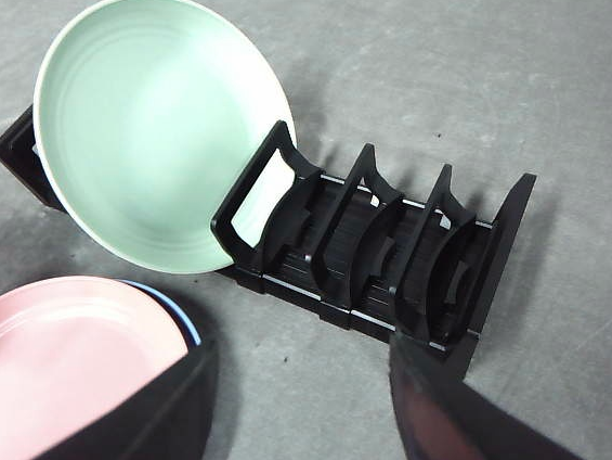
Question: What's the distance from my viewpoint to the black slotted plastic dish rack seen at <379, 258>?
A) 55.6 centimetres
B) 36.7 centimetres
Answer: B) 36.7 centimetres

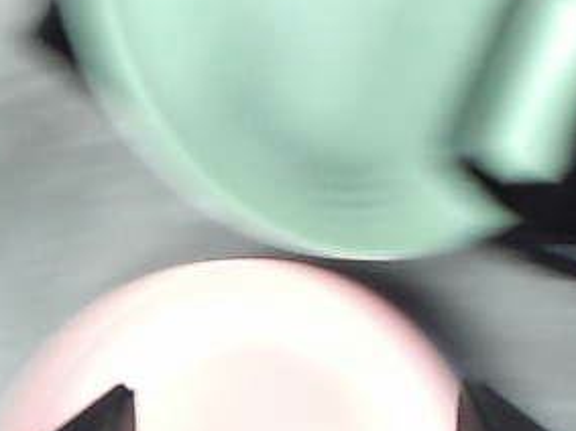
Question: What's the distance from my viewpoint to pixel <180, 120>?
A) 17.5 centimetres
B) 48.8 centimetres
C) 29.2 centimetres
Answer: C) 29.2 centimetres

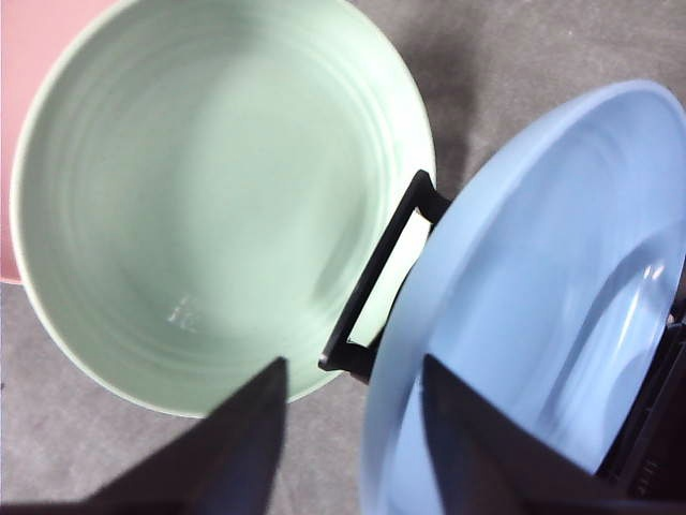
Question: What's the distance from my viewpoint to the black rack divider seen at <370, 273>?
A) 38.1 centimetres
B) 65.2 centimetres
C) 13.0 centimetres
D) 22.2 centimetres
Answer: D) 22.2 centimetres

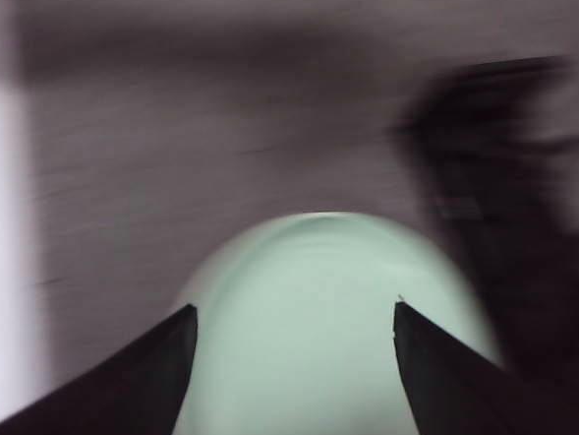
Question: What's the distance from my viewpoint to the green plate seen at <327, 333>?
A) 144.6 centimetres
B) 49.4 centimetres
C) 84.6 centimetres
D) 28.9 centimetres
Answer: D) 28.9 centimetres

